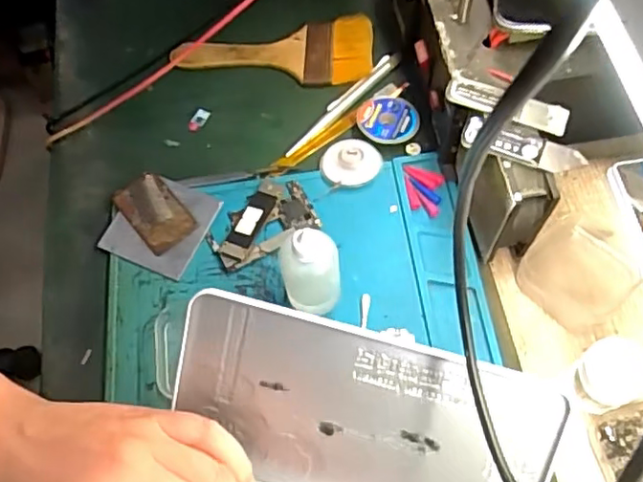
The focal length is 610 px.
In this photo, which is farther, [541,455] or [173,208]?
[173,208]

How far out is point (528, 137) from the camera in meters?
0.345

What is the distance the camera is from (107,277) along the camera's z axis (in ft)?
1.391

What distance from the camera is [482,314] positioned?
0.398 m

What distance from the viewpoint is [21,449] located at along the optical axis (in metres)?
0.279

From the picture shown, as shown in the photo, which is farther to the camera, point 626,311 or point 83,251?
point 83,251

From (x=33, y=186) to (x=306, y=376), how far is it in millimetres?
1238

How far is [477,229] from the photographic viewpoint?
406 mm

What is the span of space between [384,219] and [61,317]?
229 mm

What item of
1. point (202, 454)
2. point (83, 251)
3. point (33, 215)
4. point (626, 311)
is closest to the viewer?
point (202, 454)

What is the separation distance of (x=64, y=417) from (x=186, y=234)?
0.163 metres

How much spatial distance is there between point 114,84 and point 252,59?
0.111 meters

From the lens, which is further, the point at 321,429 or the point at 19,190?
the point at 19,190

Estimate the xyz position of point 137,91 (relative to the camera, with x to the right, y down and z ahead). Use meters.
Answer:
(-0.142, -0.115, 0.474)

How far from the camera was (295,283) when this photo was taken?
0.361 metres

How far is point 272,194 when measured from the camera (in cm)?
43.7

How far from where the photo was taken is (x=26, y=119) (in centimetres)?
147.7

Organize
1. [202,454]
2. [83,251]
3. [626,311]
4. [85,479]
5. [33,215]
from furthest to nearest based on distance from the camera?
1. [33,215]
2. [83,251]
3. [626,311]
4. [202,454]
5. [85,479]

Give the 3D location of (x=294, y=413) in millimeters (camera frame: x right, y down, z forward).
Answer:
(-15, 91, 320)

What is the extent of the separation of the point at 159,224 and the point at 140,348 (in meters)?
0.089

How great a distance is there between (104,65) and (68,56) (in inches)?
1.51

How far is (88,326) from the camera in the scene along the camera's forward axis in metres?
0.405

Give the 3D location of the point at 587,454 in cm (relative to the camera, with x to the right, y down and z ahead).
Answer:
(15.2, 12.3, 34.6)
